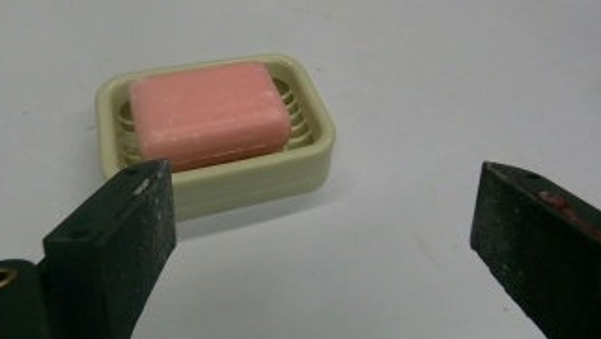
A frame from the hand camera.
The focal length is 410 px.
Which one's nearer, the pink soap bar at pixel <208, 112> or the surface at <38, 95>? Answer: Measured from the camera, the closer of the pink soap bar at pixel <208, 112> and the surface at <38, 95> is the pink soap bar at pixel <208, 112>.
Which one's nearer, the surface at <206, 222> or the surface at <327, 19>? Answer: Measured from the camera, the closer of the surface at <206, 222> and the surface at <327, 19> is the surface at <206, 222>.
Which one's nearer, the surface at <213, 118> or the surface at <407, 36>? Answer: Measured from the camera, the closer of the surface at <213, 118> and the surface at <407, 36> is the surface at <213, 118>.
What distance separates the cream soap dish at pixel <310, 157> from the camera? Answer: The camera is separated from the cream soap dish at pixel <310, 157> by 211 millimeters.
Has the surface at <437, 265> got more than 100 millimeters of space between it and the camera? (Y/N) Answer: Y.
the depth at the surface at <417, 222>? Answer: The camera is separated from the surface at <417, 222> by 232 millimeters.
